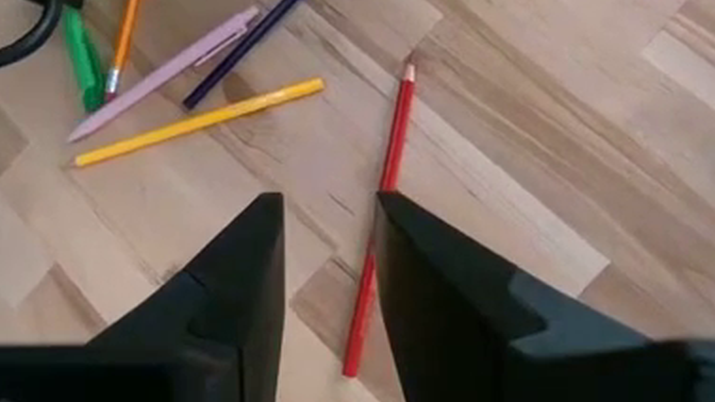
**From the camera's angle, does the red pencil at <393, 150> head right if it's pushed away from the yellow pencil at <200, 123>?**
Yes

**Listing them left to right as the camera sees them, which should I name first, the red pencil at <393, 150> or the yellow pencil at <200, 123>?**
The yellow pencil

**If a gradient fades the image to black at its bottom edge, which of the dark pencil at <289, 0> or the yellow pencil at <200, 123> would be dimmed more?**
The yellow pencil

